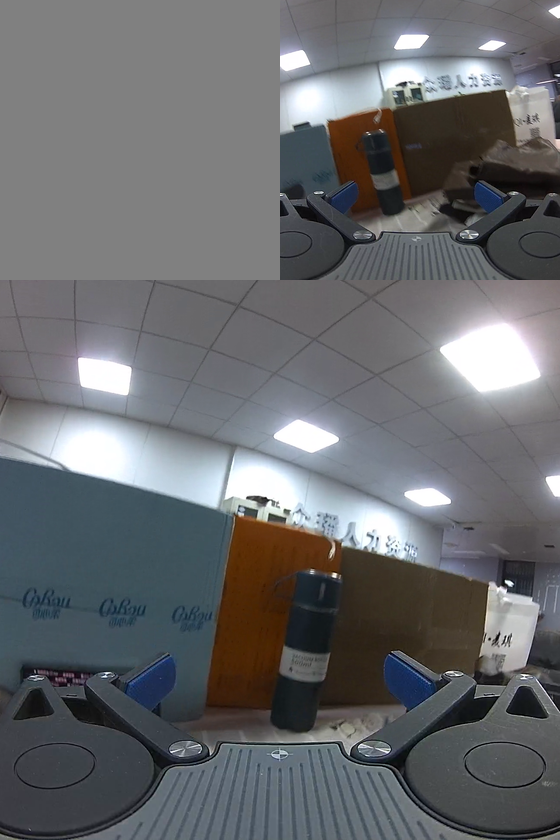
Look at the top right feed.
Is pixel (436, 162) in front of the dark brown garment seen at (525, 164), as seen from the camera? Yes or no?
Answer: No
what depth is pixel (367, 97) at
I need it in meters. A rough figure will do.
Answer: 3.74
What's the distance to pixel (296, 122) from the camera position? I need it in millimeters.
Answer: 3203
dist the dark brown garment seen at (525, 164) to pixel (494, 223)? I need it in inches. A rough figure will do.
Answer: 10
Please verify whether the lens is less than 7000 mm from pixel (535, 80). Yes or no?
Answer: Yes
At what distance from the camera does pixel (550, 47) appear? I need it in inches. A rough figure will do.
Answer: 149
